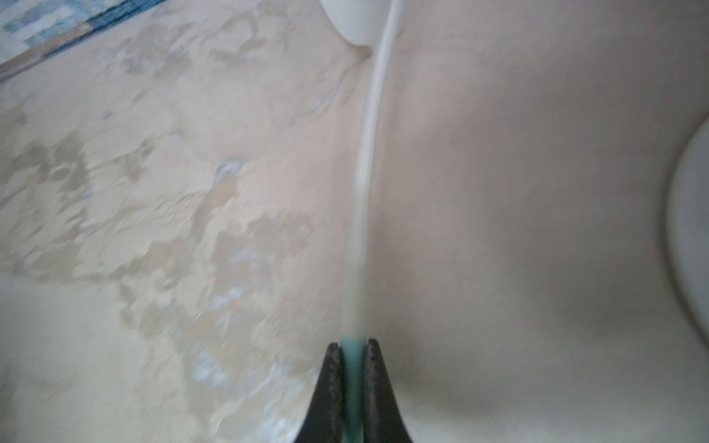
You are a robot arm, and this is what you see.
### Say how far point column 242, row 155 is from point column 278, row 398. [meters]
Approx. 0.125 meters.

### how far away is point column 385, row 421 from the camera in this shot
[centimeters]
Approx. 6.2 centimeters.

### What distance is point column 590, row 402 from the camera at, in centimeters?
Approx. 9.6 centimeters.

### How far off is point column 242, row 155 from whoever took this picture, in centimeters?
Approx. 15.0 centimeters.

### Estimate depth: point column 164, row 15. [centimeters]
Approx. 18.8 centimeters.

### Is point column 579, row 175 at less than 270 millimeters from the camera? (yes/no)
Yes.

